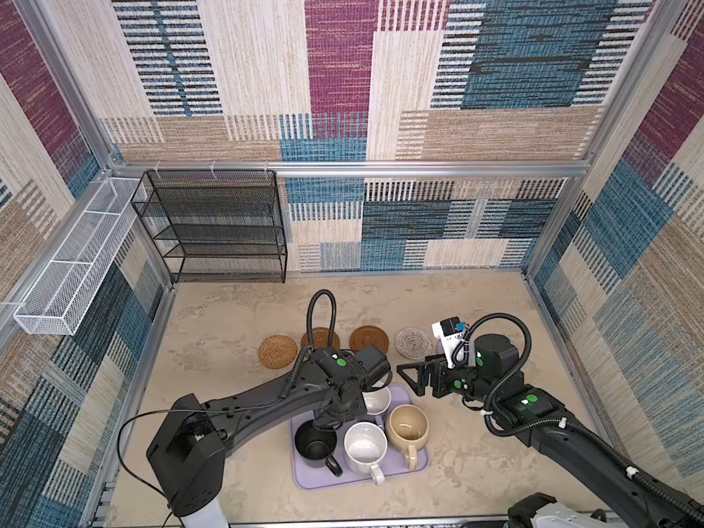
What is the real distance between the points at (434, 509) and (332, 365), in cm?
45.1
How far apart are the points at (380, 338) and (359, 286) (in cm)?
21.8
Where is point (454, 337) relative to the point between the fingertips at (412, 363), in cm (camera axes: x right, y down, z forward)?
6.2, -6.2, -9.2
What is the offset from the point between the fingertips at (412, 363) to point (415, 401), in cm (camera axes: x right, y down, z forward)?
3.6, 11.3, 13.8
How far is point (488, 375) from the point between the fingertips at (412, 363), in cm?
19.4
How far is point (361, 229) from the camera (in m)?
1.144
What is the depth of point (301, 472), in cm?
83.2
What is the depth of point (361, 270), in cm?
125.8
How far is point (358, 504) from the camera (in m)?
0.807
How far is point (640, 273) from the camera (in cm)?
81.9
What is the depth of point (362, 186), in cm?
102.9
